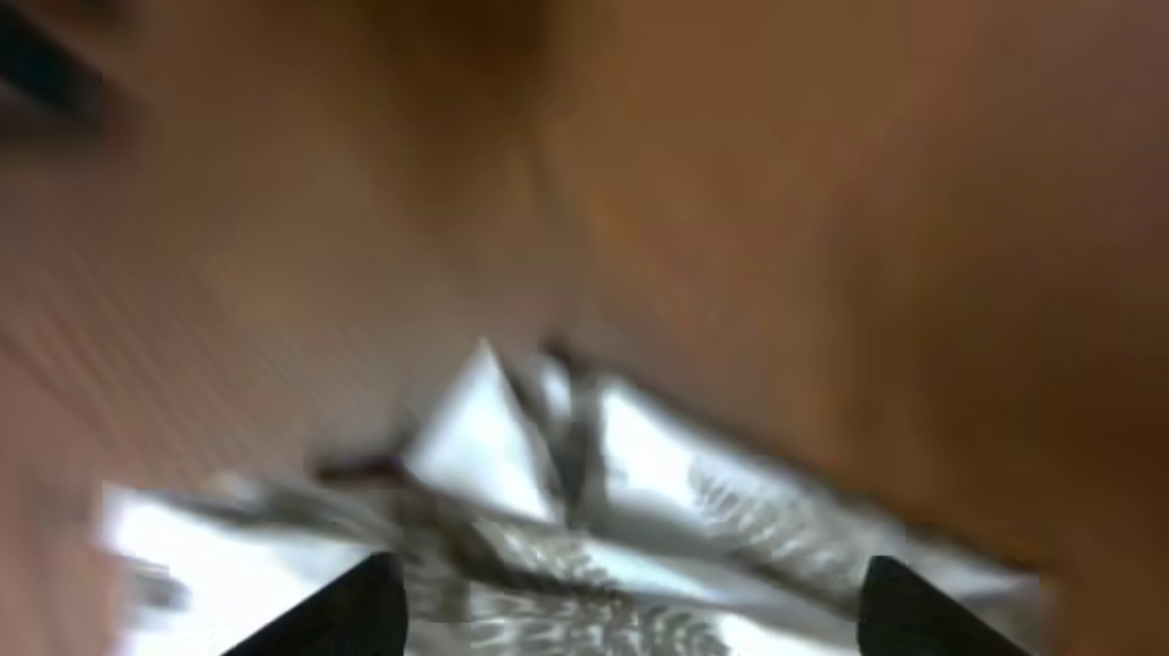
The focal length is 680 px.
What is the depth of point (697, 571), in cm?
22.6
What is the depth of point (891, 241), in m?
0.227
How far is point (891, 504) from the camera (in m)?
0.218
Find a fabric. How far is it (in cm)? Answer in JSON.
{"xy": [630, 613], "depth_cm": 22.9}
